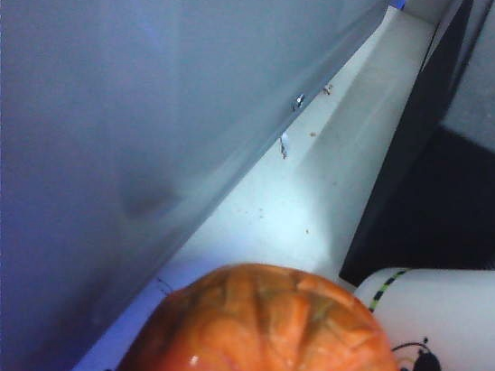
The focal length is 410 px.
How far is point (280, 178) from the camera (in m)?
0.19
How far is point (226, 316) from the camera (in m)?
0.09
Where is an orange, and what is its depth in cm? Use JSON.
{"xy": [261, 351], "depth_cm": 8.3}
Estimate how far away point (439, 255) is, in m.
0.14
